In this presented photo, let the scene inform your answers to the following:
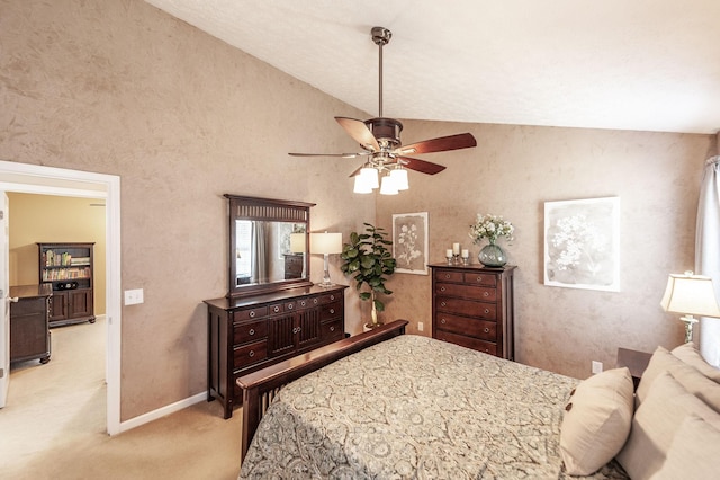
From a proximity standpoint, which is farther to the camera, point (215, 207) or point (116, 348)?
point (215, 207)

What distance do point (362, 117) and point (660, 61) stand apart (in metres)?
3.67

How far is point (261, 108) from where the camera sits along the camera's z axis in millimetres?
3539

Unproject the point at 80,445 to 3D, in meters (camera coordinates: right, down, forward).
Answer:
(-2.11, 1.55, 2.37)

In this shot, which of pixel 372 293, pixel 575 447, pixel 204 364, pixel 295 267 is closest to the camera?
pixel 575 447

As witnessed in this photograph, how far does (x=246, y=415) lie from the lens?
172 cm

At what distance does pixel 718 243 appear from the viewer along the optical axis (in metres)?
2.40

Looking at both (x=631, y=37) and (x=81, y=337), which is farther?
(x=81, y=337)

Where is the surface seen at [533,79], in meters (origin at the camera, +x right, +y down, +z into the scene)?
(1.34, -1.23, 2.41)

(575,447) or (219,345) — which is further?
(219,345)

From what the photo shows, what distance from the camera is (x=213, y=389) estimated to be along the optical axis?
3.04 m

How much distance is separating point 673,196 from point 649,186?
193 millimetres

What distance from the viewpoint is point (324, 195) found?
4328 mm

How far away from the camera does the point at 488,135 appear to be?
3.90 metres

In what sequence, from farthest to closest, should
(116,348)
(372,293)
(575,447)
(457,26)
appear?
(372,293)
(116,348)
(457,26)
(575,447)

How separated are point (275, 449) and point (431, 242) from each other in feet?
11.2

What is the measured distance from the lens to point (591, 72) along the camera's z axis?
211 centimetres

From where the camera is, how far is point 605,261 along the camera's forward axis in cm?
318

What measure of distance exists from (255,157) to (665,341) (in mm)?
4462

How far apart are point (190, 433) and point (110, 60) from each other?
3.07 meters

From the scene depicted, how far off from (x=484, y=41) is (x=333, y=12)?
1118 mm

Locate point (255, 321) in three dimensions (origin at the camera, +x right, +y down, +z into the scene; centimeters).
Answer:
(-100, 78, 301)

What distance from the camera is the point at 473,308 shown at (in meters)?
3.53
